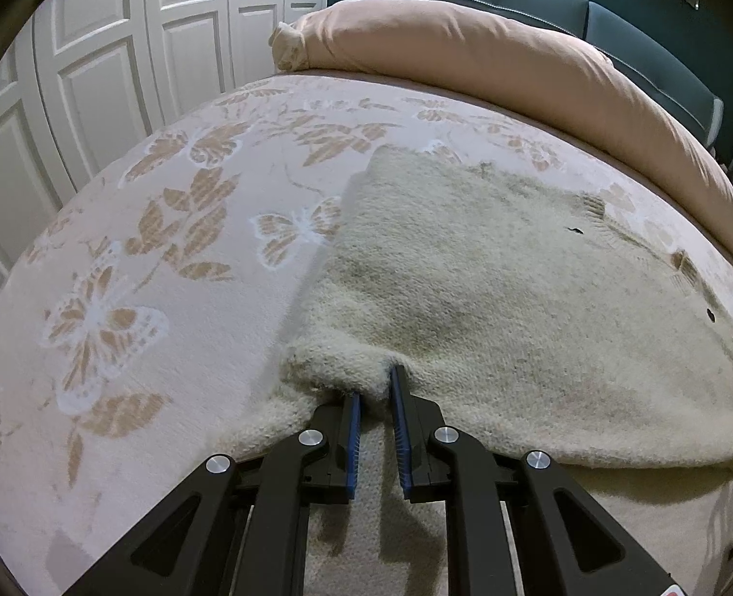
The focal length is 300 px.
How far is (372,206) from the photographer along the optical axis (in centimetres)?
16.3

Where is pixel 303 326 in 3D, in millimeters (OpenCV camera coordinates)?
(-25, 11, 117)

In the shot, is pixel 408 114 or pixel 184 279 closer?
pixel 184 279

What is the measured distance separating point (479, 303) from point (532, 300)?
0.03 meters

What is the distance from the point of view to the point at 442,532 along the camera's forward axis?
0.08 m

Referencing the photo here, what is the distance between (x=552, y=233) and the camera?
0.570ft

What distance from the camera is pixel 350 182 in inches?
8.69

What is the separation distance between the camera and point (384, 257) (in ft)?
0.46

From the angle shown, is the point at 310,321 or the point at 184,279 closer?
the point at 310,321

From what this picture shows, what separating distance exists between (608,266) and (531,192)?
3.60 inches

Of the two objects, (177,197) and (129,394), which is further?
(177,197)

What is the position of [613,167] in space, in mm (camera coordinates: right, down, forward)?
(442, -240, 363)

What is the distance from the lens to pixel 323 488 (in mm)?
63

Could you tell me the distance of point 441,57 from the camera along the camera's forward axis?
0.41 m

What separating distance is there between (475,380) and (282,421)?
0.08m

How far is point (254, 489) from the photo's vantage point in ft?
0.20
